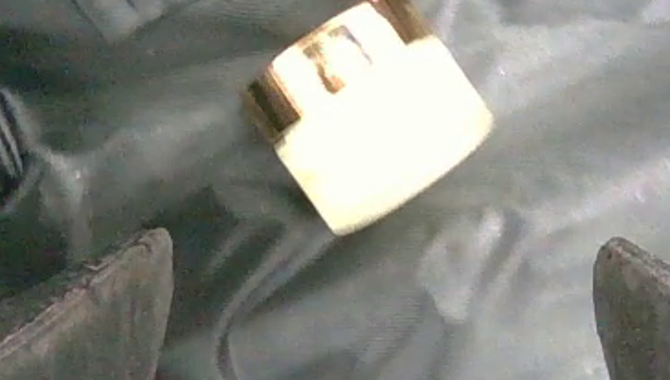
Where along the depth axis is the point at column 551, row 285, counting from the camera? Use centimeters. Leave out the unit.
24.1
The point at column 625, row 340: more than 5 centimetres from the lens or not?
yep
Need depth of the point at column 107, row 235 from the camera. Use centimeters. Leave out the unit.
24.8
If you stretched a string from the point at column 625, row 340 straight to the point at column 301, row 101, how long would it be? Use centimeters. Leave out the unit.
10.3
Which is closer to where the photo was taken from, the point at column 55, row 67 or the point at column 301, row 101?
point at column 301, row 101
depth of the point at column 235, row 120
Use centimeters. Leave out the unit.
24.5
Along the viewing direction, how far away is the point at column 195, row 190? Use centimeters. Leave out the unit.
24.5
